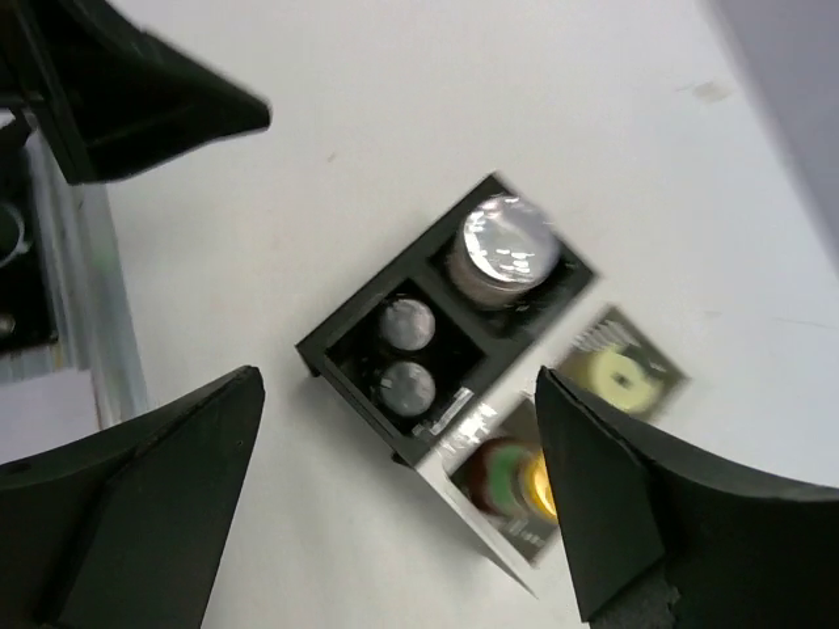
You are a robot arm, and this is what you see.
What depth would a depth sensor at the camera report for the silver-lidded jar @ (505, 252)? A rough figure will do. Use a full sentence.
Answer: The depth at the silver-lidded jar @ (505, 252) is 0.31 meters.
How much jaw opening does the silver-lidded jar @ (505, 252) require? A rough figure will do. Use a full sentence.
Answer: To fit around the silver-lidded jar @ (505, 252), the fingers should spread 0.07 meters.
